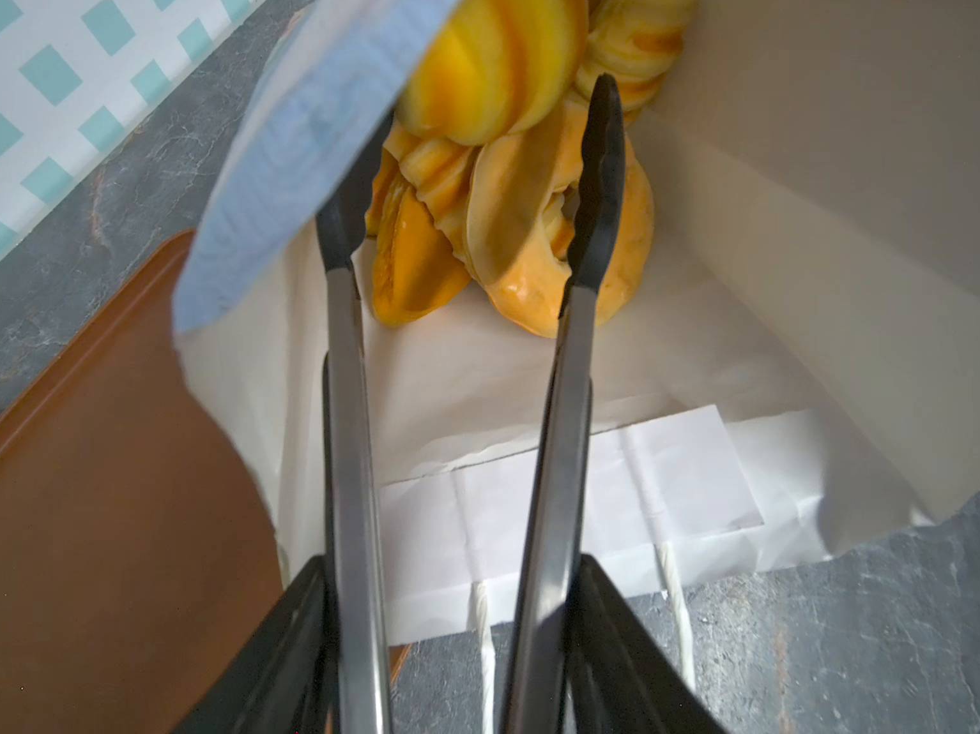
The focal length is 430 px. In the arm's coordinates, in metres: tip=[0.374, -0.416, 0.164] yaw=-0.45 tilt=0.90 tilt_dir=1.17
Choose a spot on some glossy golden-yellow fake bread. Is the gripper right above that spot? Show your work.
Glossy golden-yellow fake bread: at (497, 55)
Going straight down, the gripper lands at: (460, 564)
Offset right in the picture ≈ 0.017 m
Offset up in the picture ≈ 0.134 m
Picture right, in the arm's axes = (cos(yaw), sin(yaw)) = (cos(-0.45), sin(-0.45)) = (0.900, -0.435)
Picture up, in the arm's axes = (-sin(yaw), cos(yaw)) = (0.435, 0.900)
Move = offset right × picture right + offset up × picture up = 0.017 × (0.900, -0.435) + 0.134 × (0.435, 0.900) = (0.074, 0.113) m
New position = tip + move = (0.374, -0.416) + (0.074, 0.113) = (0.448, -0.303) m
Length of the move = √(0.074² + 0.113²) = 0.135 m
Lined up (within 0.02 m)? 0.135 ≥ 0.02, so no
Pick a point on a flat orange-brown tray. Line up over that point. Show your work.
Flat orange-brown tray: at (60, 531)
Going straight down, the gripper lands at: (460, 564)
Offset right in the picture ≈ -0.223 m
Offset up in the picture ≈ 0.016 m
Picture right, in the arm's axes = (cos(yaw), sin(yaw)) = (cos(-0.45), sin(-0.45)) = (0.900, -0.435)
Picture up, in the arm's axes = (-sin(yaw), cos(yaw)) = (0.435, 0.900)
Move = offset right × picture right + offset up × picture up = -0.223 × (0.900, -0.435) + 0.016 × (0.435, 0.900) = (-0.194, 0.111) m
New position = tip + move = (0.374, -0.416) + (-0.194, 0.111) = (0.180, -0.305) m
Length of the move = √((-0.194)² + 0.111²) = 0.224 m
Already lined up (within 0.02 m)? 0.224 ≥ 0.02, so no
